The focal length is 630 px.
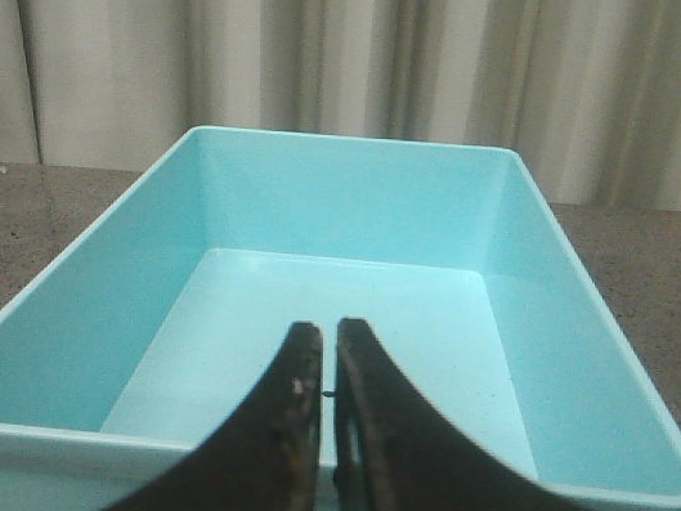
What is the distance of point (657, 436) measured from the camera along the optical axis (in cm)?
20.7

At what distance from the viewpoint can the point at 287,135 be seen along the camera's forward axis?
45.3 cm

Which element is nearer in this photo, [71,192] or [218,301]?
[218,301]

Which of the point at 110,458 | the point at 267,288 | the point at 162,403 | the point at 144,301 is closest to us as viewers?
the point at 110,458

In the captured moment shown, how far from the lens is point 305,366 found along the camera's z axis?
93mm

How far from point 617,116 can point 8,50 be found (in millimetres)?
583

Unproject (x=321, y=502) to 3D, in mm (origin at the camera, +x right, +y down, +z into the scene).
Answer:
(-6, 73, 195)

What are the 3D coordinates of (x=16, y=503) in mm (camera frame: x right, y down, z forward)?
(-102, 78, 205)

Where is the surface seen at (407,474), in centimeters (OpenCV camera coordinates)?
(0.7, 2.2, 6.5)

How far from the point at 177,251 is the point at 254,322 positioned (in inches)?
2.81

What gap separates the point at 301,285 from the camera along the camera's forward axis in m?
0.456

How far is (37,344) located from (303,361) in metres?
0.201

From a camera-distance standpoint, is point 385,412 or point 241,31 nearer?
point 385,412

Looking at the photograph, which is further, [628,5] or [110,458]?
[628,5]

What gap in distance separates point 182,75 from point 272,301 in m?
0.296

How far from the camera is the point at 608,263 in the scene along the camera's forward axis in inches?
20.73

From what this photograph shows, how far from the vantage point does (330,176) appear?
18.22 inches

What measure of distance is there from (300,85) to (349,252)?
9.04 inches

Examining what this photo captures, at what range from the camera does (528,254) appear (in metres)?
0.371

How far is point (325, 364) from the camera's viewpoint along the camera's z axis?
97 millimetres

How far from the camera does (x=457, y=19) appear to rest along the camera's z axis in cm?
57.8

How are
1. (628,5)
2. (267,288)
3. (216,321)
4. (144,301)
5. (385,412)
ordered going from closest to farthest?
(385,412), (144,301), (216,321), (267,288), (628,5)

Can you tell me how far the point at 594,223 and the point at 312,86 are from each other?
30.2 centimetres
